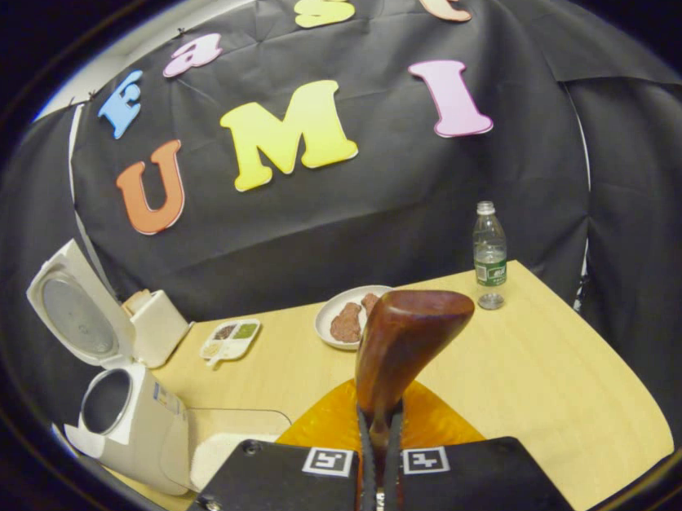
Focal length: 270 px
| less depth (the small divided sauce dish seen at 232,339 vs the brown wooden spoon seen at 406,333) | brown wooden spoon |
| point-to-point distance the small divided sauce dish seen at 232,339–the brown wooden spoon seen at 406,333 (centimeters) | 64 |
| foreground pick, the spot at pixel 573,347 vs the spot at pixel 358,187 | spot at pixel 573,347 |
